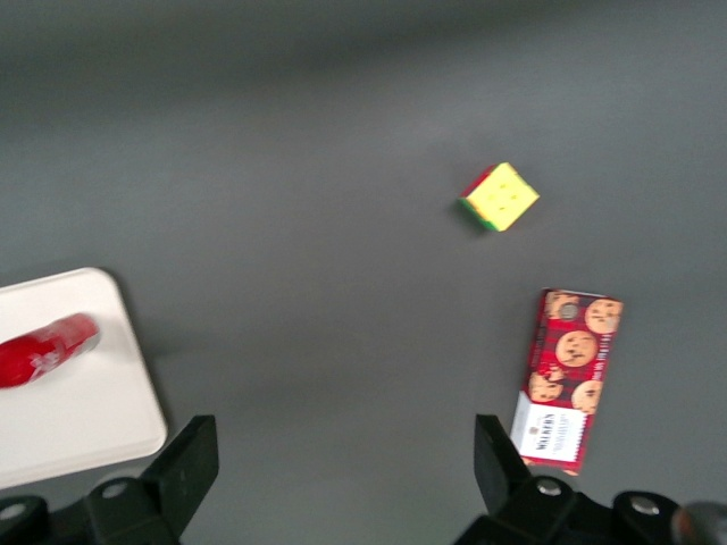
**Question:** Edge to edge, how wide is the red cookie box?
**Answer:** 9.4 cm

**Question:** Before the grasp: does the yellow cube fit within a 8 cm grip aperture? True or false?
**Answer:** true

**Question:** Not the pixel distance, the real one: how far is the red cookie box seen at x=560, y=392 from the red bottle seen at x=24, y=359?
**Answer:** 61.6 cm

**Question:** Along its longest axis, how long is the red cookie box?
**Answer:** 23.2 cm

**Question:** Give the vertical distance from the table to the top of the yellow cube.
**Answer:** 5.6 cm

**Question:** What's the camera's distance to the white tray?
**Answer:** 59.0 cm

